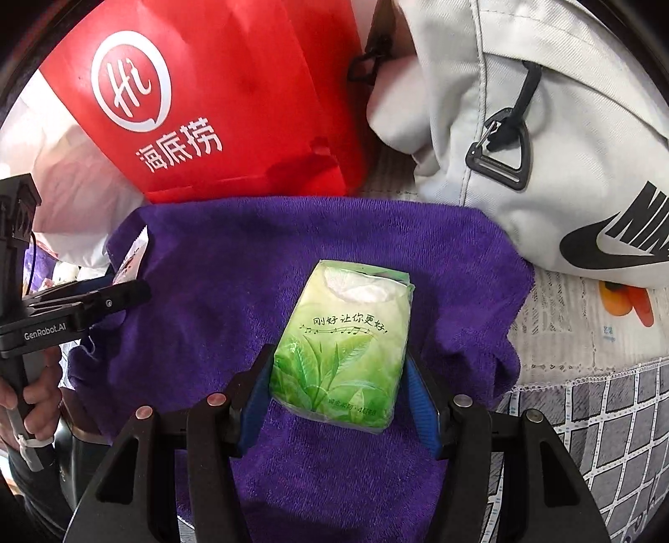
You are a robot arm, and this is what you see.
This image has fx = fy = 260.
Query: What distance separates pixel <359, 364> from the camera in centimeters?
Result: 9.8
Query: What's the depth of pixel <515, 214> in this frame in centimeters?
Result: 10.7
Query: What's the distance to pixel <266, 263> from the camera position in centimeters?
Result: 17.3
